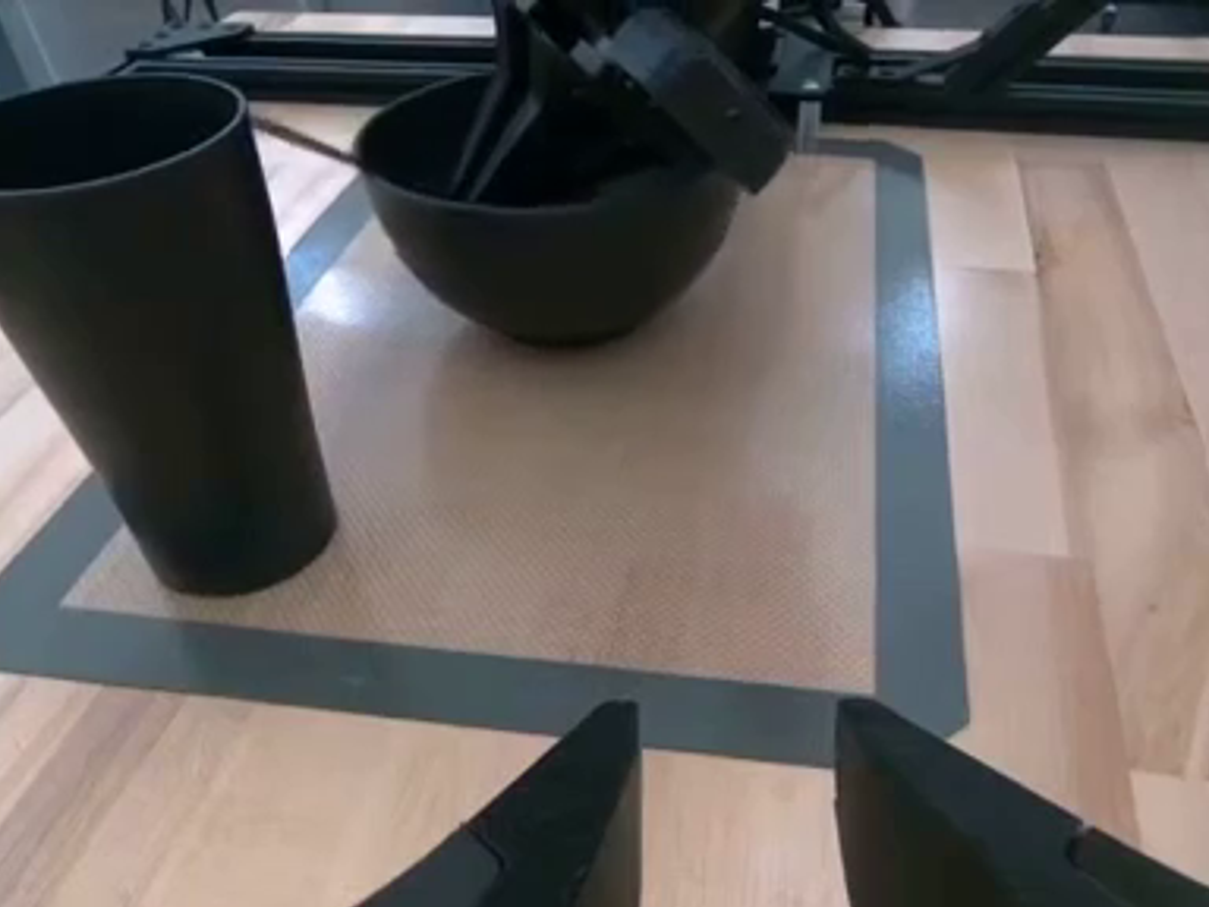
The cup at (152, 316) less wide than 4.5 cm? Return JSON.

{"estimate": false}

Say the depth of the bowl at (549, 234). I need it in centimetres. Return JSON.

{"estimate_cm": 34.1}

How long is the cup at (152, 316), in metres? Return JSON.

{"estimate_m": 0.143}

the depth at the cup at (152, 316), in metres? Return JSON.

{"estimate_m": 0.245}

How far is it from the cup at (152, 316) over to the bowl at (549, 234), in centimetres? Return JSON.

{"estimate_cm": 13.9}

